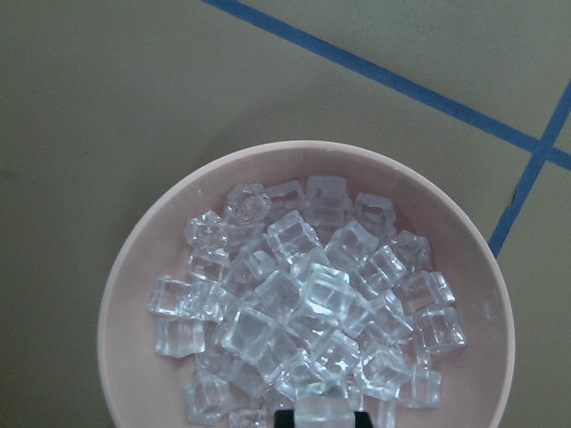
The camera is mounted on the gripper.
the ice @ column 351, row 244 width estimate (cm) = 2.8
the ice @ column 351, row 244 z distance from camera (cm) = 23.6
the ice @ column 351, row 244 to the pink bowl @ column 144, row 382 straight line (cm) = 14.0
